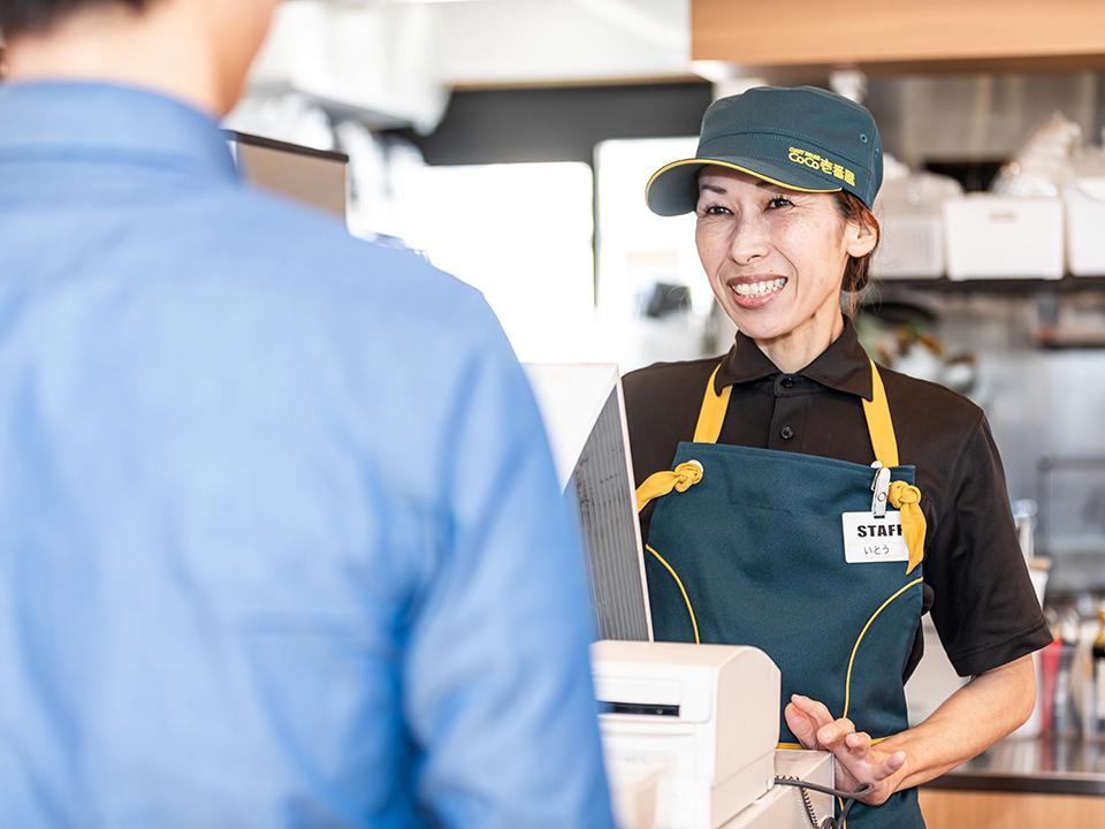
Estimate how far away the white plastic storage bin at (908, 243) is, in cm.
306.4
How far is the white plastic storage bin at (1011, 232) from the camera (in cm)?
303.9
